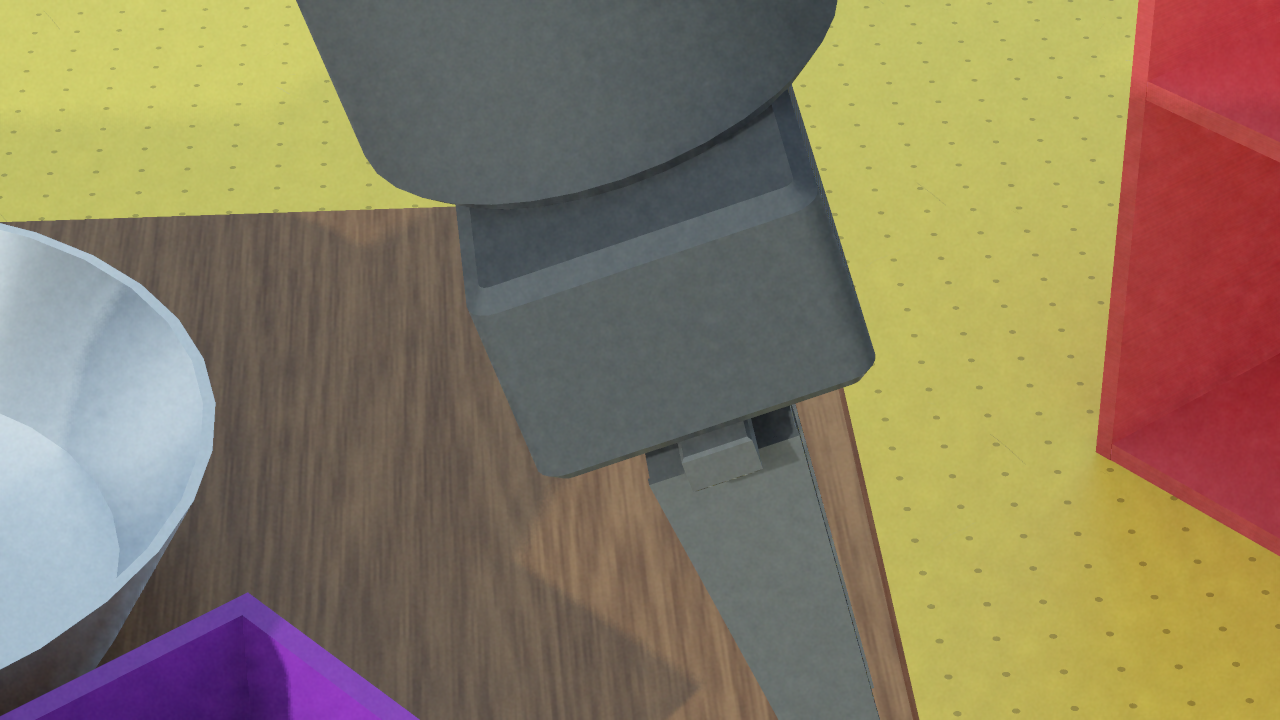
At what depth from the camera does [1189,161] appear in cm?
187.7

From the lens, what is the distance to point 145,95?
7.800 ft

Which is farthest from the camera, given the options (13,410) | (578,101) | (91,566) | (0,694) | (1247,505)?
(1247,505)

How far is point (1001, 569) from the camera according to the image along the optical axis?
6.100ft

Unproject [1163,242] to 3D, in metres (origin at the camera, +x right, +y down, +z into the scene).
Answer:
(0.321, -0.072, 1.895)

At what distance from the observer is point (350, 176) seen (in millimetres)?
2269

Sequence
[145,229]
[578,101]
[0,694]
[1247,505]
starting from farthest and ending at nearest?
[1247,505] > [145,229] > [0,694] > [578,101]

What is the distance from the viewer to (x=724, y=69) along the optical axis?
0.405m

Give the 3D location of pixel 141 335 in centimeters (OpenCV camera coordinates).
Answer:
(-12.9, -0.6, 79.9)

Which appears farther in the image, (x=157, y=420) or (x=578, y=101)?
(x=157, y=420)

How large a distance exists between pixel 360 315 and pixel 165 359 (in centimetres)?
10.2

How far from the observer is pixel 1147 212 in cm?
187.0

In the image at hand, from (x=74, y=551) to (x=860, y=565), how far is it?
19.8cm

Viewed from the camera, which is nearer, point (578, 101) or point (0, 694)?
point (578, 101)

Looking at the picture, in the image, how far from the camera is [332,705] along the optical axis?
0.677 m

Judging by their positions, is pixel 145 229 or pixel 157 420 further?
pixel 145 229

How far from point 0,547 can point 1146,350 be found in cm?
125.0

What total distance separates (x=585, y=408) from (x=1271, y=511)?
1532 mm

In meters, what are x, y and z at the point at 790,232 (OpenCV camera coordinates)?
(0.019, -0.016, 0.399)

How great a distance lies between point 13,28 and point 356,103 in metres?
2.121

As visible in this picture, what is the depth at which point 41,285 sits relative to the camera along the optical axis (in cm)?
82.5

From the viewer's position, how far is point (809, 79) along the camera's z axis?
94.47 inches

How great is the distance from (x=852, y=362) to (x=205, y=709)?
323 millimetres
